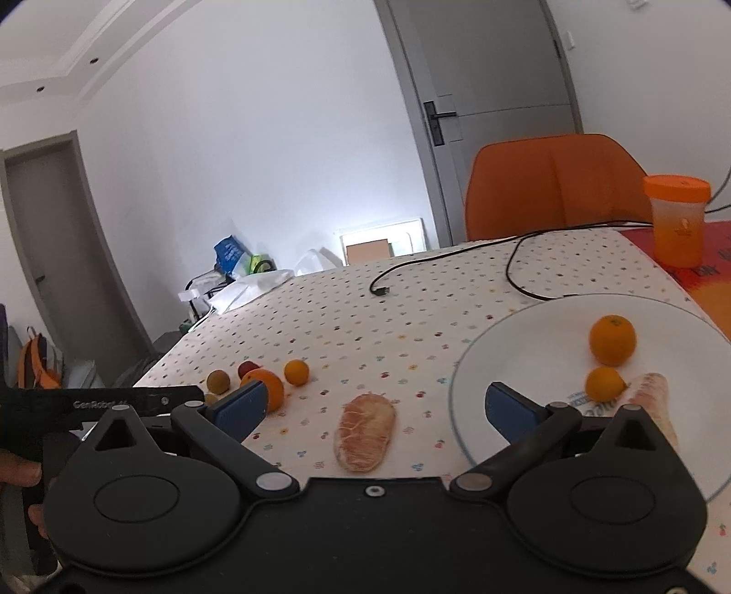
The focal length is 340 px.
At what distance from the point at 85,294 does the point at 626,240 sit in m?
3.020

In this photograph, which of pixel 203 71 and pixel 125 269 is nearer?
pixel 203 71

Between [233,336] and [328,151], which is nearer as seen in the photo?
[233,336]

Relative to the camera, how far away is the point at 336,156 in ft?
5.544

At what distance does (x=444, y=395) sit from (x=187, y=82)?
2319mm

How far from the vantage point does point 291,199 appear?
6.048 feet

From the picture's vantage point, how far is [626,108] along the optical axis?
2.829 ft

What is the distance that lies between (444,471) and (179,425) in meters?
0.165

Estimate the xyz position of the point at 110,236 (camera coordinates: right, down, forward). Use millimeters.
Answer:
(-2209, -542, 2170)

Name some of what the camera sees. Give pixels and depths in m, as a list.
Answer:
- white plate (516,347): 0.239 m
- peeled segment (651,402): 0.146 m

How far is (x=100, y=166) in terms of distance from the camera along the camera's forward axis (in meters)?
1.887

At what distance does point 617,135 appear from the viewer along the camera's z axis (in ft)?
3.316

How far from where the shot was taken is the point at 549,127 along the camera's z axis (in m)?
1.388

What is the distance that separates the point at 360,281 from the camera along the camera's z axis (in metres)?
0.533

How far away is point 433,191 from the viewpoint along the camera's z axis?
1669 mm

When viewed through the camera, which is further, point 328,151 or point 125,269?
point 125,269

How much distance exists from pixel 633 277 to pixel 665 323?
15.3cm

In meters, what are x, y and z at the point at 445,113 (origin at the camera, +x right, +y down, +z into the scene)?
(0.344, -0.929, 1.476)
